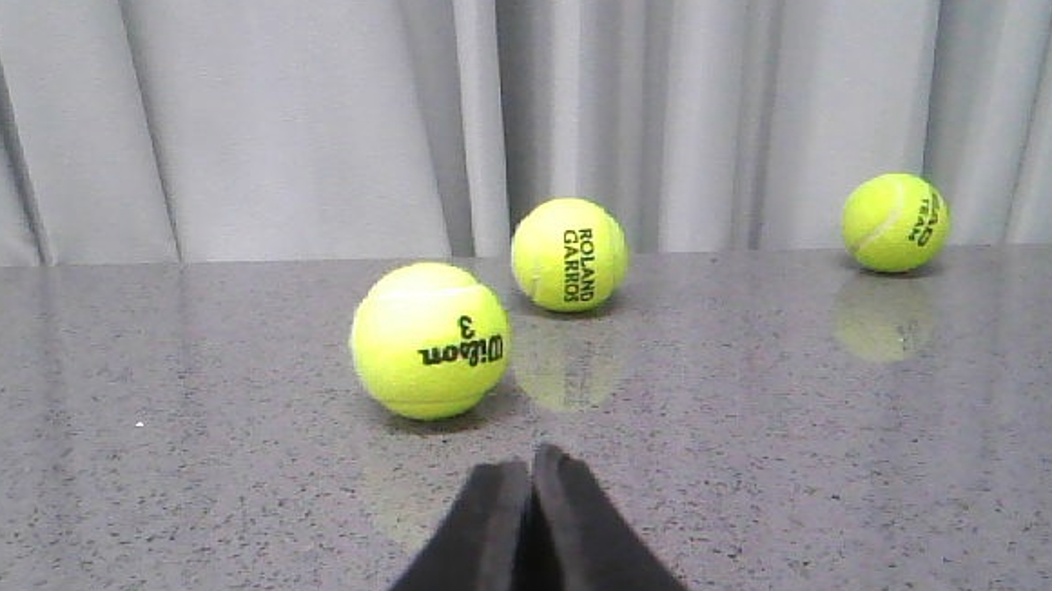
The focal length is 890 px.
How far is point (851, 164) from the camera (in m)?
0.665
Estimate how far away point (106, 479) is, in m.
0.350
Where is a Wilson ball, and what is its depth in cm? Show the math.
Location: (428, 341)
Endpoints: (349, 340), (510, 340)
Size in pixels = 510 - 349 = 161 px
True size ~ 6.9 cm
Distance from the camera = focal length * true size / size in pixels = 890 * 6.9 / 161 = 38.1 cm
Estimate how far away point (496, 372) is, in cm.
38.4
